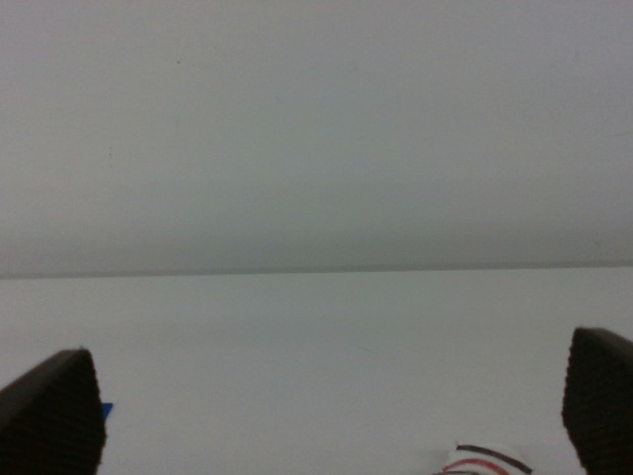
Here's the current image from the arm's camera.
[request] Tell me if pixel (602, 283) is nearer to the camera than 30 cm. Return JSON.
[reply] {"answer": false}
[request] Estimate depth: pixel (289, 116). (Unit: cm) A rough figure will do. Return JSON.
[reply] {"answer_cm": 60}
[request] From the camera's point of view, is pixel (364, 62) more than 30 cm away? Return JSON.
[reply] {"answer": true}
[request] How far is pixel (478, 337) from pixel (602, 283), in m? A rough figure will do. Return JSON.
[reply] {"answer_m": 0.17}
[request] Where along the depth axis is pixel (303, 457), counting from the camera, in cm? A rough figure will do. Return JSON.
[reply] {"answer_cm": 36}
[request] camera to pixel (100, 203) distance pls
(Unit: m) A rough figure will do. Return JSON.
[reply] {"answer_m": 0.64}
